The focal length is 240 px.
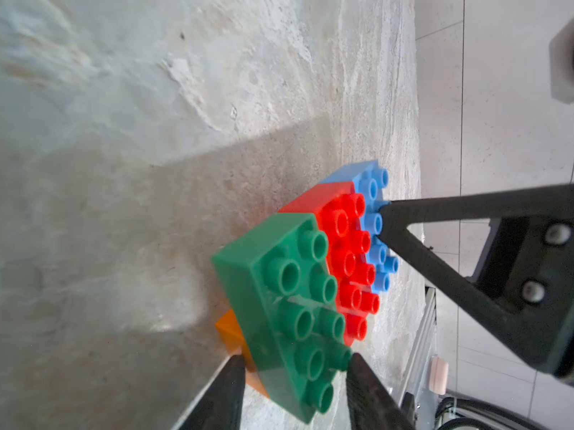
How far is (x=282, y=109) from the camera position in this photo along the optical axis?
0.122 m

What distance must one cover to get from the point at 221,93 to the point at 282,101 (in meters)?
0.036

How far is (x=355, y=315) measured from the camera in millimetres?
109

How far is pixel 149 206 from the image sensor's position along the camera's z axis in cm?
7.7

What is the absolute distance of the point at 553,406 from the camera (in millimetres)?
475

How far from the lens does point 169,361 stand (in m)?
0.081

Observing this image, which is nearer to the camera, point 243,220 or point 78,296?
point 78,296

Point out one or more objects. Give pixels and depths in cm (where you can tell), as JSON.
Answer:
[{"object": "light blue brick", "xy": [372, 220], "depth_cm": 11.9}, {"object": "orange brick", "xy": [232, 333]}, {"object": "dark green brick", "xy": [289, 298]}, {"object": "red brick", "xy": [349, 260], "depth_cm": 10.4}]

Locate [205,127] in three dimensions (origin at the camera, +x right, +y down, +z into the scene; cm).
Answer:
(-3.0, -3.0, 9.2)

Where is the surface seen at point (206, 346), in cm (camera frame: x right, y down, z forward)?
(-3.1, 4.7, 9.1)

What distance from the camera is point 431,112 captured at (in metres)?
0.364

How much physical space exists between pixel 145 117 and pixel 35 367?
6.7 centimetres

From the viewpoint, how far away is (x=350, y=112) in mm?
178

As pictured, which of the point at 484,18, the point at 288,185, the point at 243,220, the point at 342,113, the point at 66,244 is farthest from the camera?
the point at 484,18

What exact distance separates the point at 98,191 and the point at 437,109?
1.402 feet

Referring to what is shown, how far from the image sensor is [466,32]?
0.313 meters

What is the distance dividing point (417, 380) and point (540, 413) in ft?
1.314

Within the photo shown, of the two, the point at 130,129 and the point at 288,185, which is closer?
the point at 130,129
